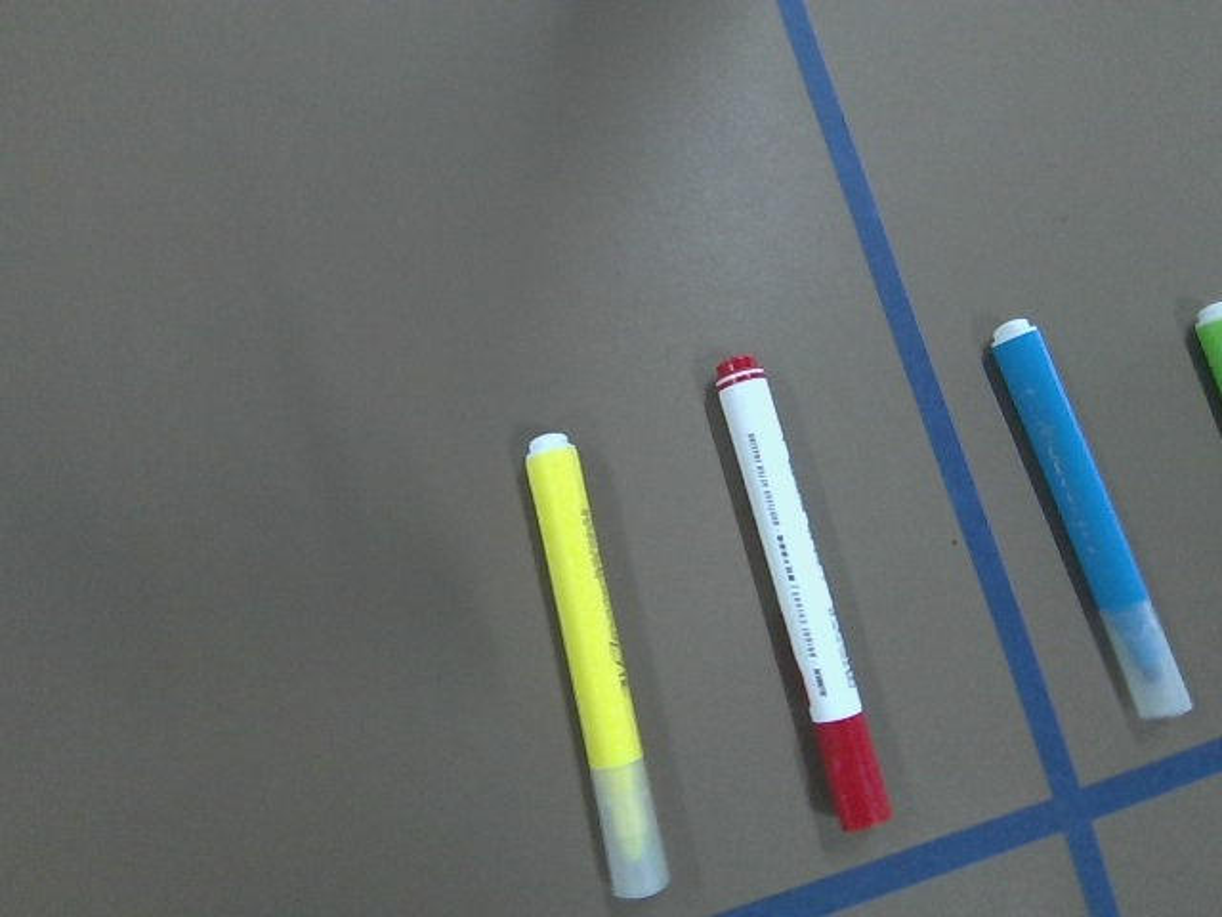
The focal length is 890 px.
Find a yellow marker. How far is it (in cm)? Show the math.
Position in the image: (554, 467)
Endpoints: (569, 670), (622, 660)
Span in the image = sqrt((622 - 569)^2 + (670 - 660)^2) = 54 px
Actual span: about 1.5 cm
Distance = focal length * actual span / span in the image = 890 * 1.5 / 54 = 24.7 cm
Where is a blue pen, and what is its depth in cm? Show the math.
Position in the image: (1045, 411)
Endpoints: (1010, 322), (1168, 716)
Span in the image = sqrt((1168 - 1010)^2 + (716 - 322)^2) = 424 px
Actual span: about 13.0 cm
Distance = focal length * actual span / span in the image = 890 * 13.0 / 424 = 27.3 cm
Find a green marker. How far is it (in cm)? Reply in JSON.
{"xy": [1211, 316], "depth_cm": 29.3}
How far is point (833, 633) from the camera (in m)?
0.250
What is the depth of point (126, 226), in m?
0.259
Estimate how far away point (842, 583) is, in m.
0.265
